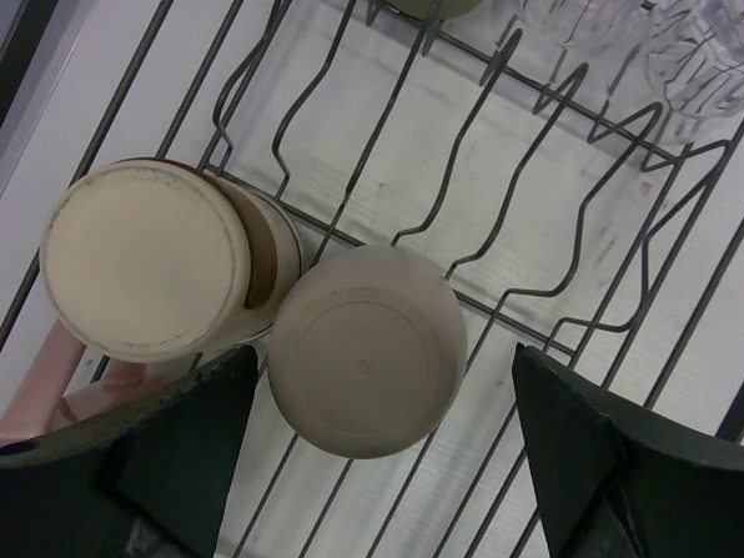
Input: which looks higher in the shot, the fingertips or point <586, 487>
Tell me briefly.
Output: The fingertips are higher in the shot.
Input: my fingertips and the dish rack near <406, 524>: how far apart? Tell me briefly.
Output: About 15.0 cm from the dish rack near <406, 524>.
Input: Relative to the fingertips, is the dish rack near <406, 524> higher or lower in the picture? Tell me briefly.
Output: In the picture, the dish rack near <406, 524> appears lower than the fingertips.
